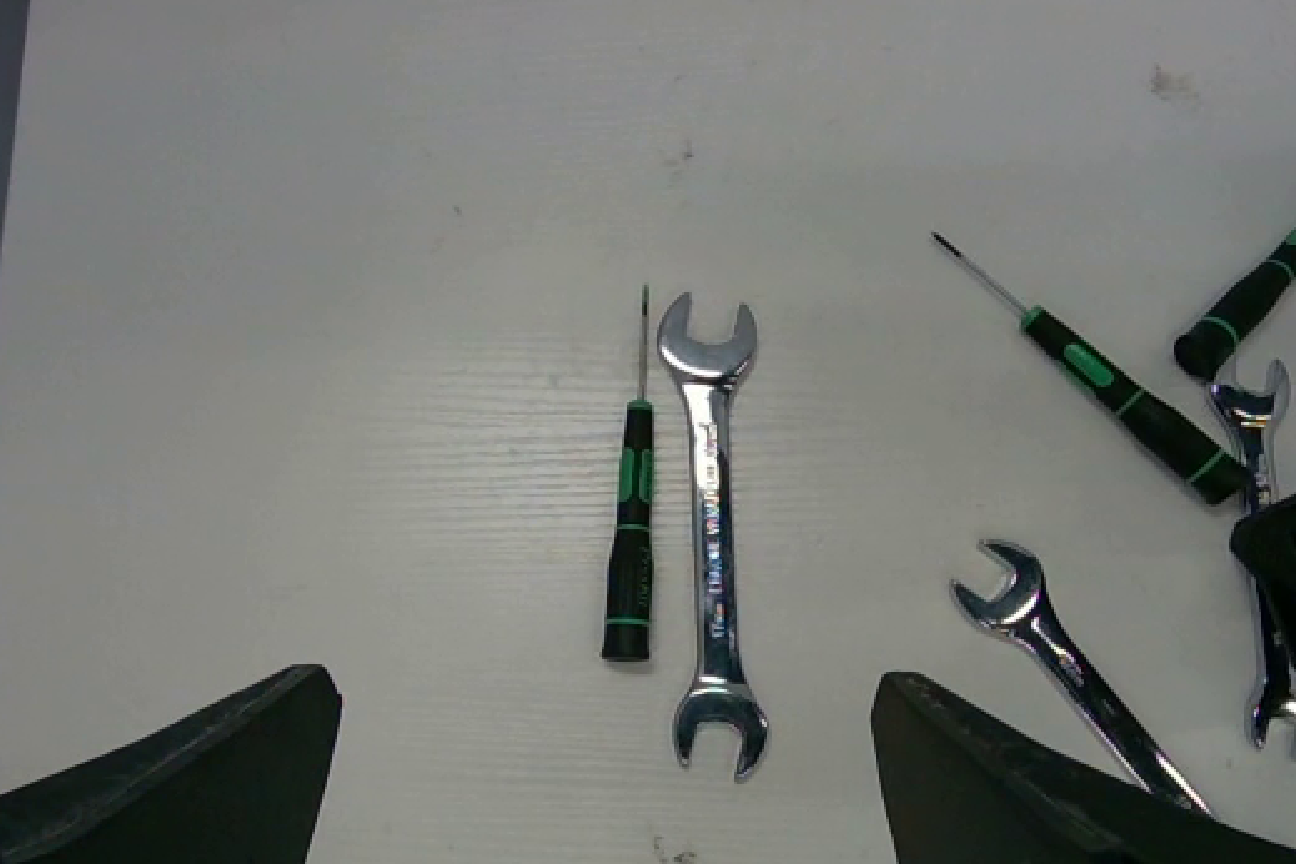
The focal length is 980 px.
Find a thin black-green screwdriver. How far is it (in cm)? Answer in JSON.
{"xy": [628, 628], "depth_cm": 34.3}
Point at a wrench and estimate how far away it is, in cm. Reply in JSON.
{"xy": [705, 370], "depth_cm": 37.0}
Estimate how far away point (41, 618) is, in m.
0.374
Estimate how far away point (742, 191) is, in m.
0.383
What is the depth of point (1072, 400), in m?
0.361
